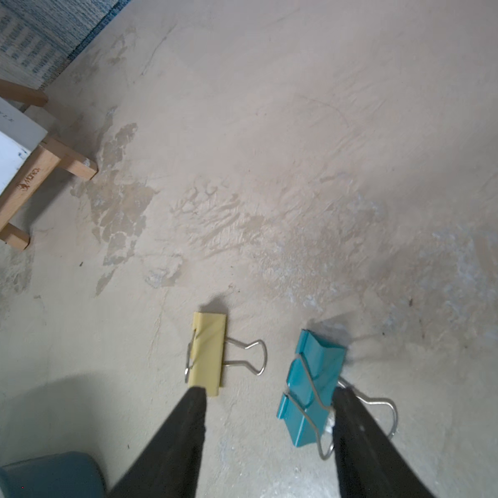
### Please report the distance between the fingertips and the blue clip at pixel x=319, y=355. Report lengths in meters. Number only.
0.063

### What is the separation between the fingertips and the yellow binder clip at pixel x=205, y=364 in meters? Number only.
0.104

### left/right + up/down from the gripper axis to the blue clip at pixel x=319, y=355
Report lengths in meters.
0.026 to the right, 0.029 down

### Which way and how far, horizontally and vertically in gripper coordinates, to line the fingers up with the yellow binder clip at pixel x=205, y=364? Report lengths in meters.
0.044 to the left, 0.061 down

